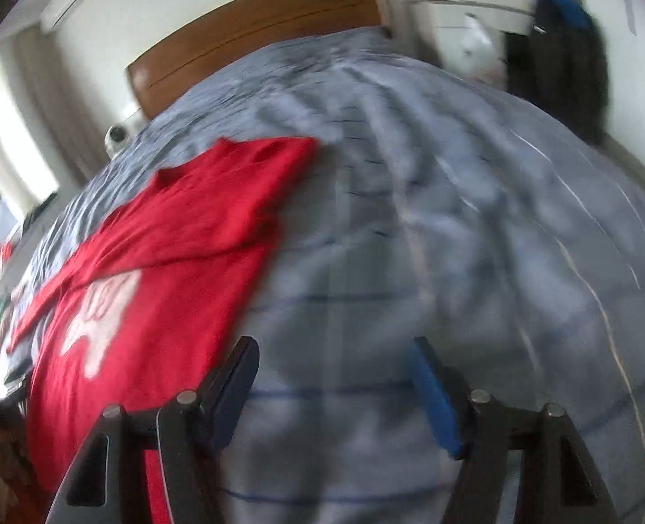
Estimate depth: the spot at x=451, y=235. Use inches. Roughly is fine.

about 6 inches

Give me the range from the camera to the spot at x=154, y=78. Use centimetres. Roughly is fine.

about 129 centimetres

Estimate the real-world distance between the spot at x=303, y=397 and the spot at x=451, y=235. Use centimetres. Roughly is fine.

about 12 centimetres

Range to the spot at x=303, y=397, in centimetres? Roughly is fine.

about 11 centimetres

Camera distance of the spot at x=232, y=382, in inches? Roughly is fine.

about 3 inches

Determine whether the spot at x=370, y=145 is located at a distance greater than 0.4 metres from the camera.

nope

